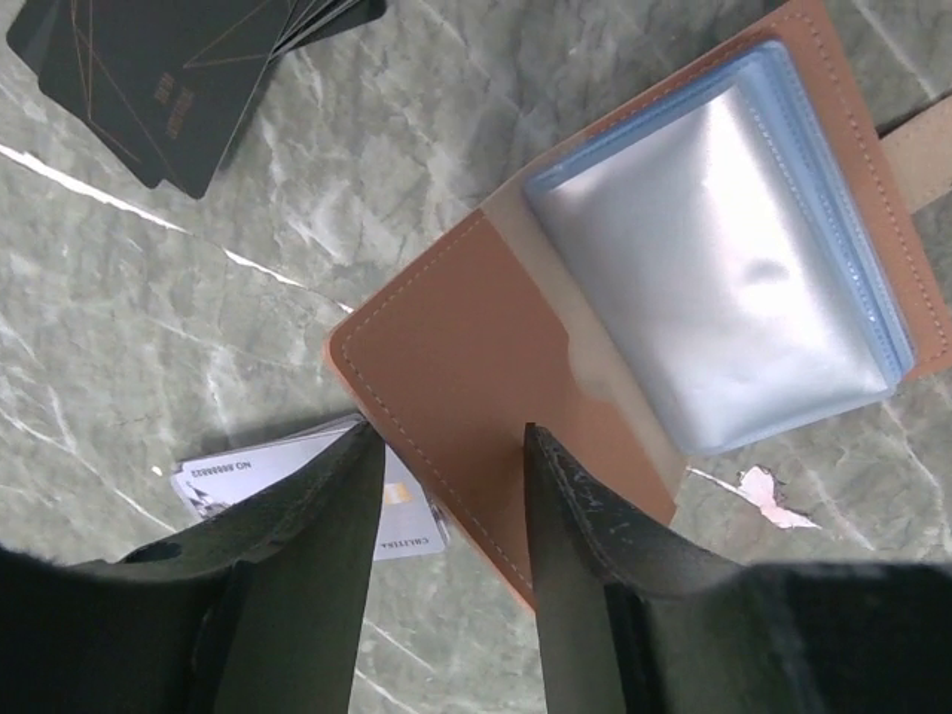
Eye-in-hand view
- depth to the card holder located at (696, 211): 16 cm
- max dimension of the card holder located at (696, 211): 9 cm
